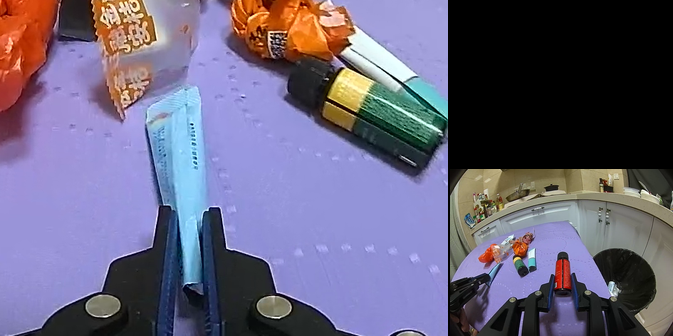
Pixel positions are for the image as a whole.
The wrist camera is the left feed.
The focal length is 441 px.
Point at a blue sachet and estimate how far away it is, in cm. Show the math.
Position in the image: (179, 152)
Opposite edges: (157, 192), (207, 189)
Size in pixels = √((207 - 157)² + (192 - 189)²) = 50 px
Physical size ≈ 1.6 cm
Depth = focal length × physical size / size in pixels = 441 × 1.6 / 50 = 14.1 cm
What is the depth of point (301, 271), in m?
0.14
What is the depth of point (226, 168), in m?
0.17
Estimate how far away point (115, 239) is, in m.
0.14
